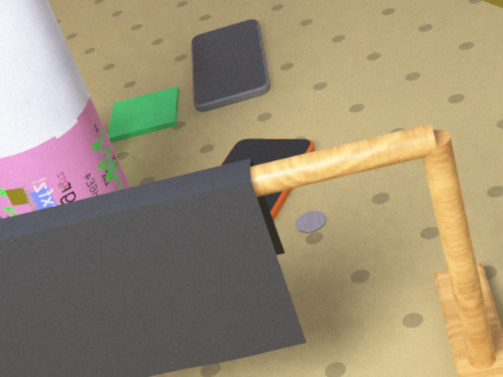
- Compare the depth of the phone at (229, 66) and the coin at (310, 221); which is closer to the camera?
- The coin
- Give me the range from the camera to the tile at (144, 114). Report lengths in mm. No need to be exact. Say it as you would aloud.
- Eight hundred ninety-three millimetres
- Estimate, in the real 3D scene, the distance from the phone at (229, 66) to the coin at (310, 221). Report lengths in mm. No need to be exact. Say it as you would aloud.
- Two hundred fifty-nine millimetres
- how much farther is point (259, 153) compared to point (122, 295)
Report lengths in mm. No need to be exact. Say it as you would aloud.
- Two hundred eighty millimetres
